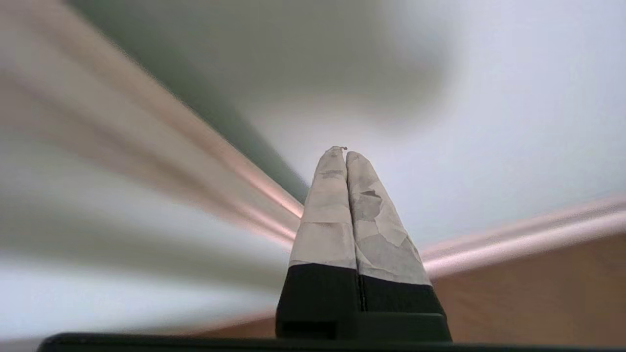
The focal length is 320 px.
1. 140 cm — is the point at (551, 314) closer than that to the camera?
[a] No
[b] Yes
b
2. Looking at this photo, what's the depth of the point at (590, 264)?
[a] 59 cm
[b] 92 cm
a
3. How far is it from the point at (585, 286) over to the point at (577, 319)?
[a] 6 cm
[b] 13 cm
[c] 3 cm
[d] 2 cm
a
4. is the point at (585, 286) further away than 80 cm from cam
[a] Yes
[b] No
b
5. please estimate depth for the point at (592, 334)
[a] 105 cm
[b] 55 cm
b
